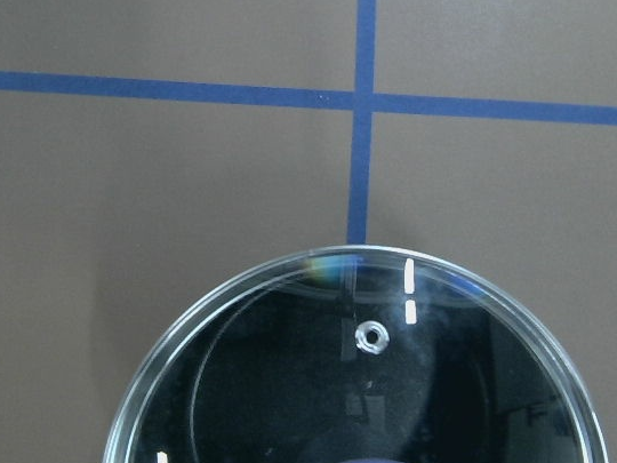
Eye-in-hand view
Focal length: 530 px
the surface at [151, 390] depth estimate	21.9 cm
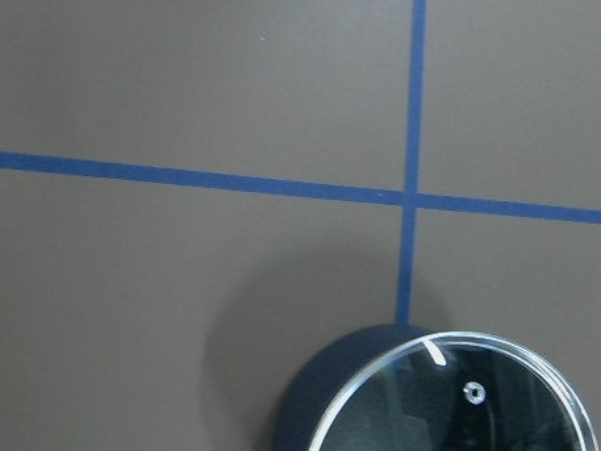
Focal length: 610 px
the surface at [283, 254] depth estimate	39.7 cm
